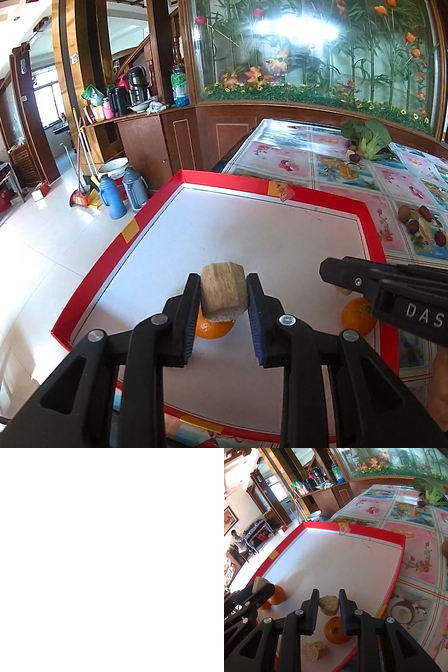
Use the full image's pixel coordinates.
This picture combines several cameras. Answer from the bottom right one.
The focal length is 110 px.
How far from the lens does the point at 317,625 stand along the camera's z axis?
115 millimetres

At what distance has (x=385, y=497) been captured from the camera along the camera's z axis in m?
0.303

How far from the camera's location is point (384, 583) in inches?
4.96

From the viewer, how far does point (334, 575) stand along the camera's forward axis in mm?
159

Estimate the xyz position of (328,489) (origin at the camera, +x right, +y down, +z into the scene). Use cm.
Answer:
(-8.2, -88.5, 111.5)

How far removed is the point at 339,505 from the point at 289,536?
48.71 inches

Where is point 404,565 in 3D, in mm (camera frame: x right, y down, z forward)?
(101, 7, 133)

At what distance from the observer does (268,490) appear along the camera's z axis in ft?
7.422

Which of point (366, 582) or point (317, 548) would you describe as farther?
point (317, 548)

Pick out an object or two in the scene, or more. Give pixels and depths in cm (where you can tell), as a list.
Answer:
- smaller tan chunk [329, 605]: 10.3 cm
- floral tablecloth [424, 603]
- red-rimmed white tray [401, 551]
- leafy green vegetable [431, 491]

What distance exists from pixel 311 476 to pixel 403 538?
1.806 metres

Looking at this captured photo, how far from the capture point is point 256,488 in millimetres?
2440

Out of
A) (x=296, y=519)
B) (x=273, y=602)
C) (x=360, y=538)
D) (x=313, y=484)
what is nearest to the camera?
(x=273, y=602)

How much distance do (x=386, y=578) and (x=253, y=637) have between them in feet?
0.501

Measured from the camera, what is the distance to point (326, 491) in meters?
1.159

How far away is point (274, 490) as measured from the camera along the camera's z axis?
11.124 feet

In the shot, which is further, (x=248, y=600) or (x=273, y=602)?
(x=273, y=602)

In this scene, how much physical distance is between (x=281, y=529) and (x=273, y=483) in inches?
114.11
